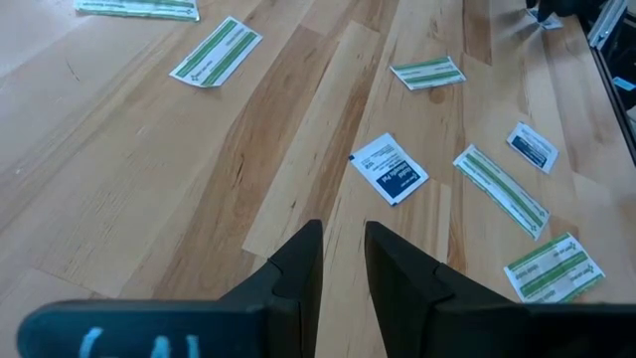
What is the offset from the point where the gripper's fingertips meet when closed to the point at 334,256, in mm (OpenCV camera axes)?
(-1, 27, 91)

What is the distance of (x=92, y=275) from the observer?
15.8 cm

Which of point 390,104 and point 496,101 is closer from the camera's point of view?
point 390,104

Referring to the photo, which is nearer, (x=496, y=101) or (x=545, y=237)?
(x=545, y=237)

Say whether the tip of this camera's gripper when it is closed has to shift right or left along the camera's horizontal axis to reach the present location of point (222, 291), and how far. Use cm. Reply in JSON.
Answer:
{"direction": "left", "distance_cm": 6.3}

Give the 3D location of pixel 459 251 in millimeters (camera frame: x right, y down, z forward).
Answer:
(100, 50, 230)

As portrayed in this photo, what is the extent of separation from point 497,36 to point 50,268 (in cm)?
52.1

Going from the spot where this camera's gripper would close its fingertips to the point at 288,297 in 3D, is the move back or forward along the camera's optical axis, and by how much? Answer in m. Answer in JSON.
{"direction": "back", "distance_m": 0.052}

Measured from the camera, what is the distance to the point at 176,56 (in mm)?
248

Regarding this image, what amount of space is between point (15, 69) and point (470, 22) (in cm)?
47.8

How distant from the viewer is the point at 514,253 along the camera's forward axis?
24.4 cm

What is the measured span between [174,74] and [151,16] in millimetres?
68

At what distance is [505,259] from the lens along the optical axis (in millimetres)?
238

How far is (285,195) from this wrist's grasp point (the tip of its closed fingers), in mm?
109

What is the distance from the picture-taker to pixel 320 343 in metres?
0.172

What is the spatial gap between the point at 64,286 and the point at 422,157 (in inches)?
9.80

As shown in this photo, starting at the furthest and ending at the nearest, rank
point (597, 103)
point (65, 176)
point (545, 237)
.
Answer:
point (597, 103)
point (545, 237)
point (65, 176)

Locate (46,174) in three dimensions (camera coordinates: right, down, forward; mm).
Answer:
(-151, -4, 176)

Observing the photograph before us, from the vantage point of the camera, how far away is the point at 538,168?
307mm

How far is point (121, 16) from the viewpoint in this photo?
253mm

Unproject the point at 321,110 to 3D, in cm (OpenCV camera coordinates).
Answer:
(0.1, -5.8, 26.3)

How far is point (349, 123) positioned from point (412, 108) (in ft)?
0.241

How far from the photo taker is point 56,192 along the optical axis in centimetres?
17.3

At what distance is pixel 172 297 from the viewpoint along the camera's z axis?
6.43 inches

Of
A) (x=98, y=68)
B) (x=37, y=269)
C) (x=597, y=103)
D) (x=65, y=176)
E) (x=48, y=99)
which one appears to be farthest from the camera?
(x=597, y=103)

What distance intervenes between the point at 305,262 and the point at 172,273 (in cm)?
12.5

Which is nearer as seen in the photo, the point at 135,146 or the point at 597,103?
the point at 135,146
